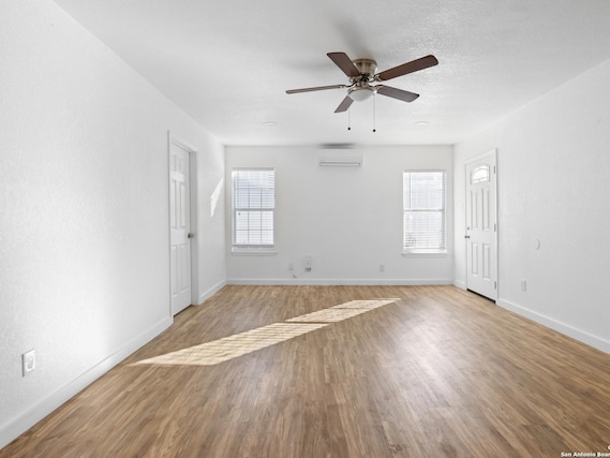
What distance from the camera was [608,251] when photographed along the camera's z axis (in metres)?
3.30

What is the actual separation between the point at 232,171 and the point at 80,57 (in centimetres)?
428

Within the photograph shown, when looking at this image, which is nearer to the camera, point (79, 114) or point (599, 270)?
point (79, 114)

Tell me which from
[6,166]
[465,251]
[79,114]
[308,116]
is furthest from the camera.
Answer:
[465,251]

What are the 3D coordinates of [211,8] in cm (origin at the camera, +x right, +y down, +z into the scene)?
(-60, -141, 251)

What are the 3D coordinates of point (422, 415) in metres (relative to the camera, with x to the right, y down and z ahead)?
(0.68, 1.07, 2.24)

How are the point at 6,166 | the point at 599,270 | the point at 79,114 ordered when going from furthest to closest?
the point at 599,270 → the point at 79,114 → the point at 6,166

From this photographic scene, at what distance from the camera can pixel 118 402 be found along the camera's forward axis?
2474 millimetres

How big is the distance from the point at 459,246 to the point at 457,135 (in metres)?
1.86

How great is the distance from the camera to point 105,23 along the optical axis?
2.71 m

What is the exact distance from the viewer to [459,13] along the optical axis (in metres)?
2.57

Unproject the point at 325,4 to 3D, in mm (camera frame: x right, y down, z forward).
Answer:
(130, -1426, 2485)

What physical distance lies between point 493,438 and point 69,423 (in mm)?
2312

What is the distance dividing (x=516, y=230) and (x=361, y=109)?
2402 mm

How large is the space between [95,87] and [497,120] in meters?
4.75

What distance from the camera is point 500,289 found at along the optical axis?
17.0 ft

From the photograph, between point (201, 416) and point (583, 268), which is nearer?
point (201, 416)

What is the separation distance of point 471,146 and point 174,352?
522 centimetres

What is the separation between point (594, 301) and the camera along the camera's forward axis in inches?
136

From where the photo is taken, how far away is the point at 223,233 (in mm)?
6847

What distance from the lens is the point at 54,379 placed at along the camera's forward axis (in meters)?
2.41

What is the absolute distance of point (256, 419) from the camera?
7.27 ft
